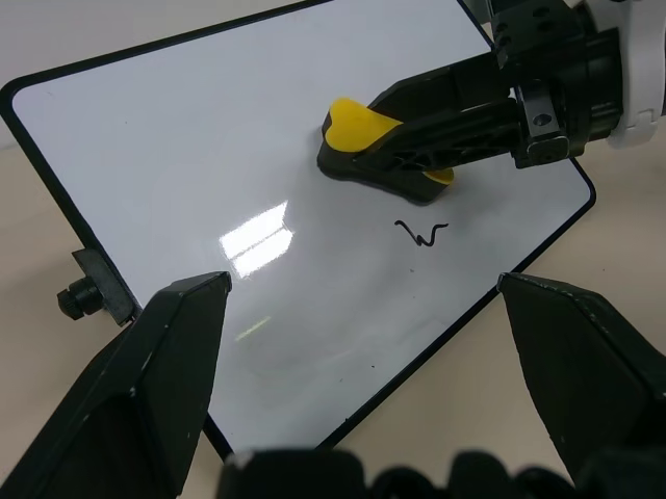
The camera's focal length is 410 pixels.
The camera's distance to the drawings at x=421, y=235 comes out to 20.4cm.
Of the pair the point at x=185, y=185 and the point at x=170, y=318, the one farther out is the point at x=185, y=185.
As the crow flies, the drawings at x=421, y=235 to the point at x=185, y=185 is 11.2cm.
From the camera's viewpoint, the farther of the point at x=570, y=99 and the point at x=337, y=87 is the point at x=337, y=87.
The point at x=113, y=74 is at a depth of 16.4cm.
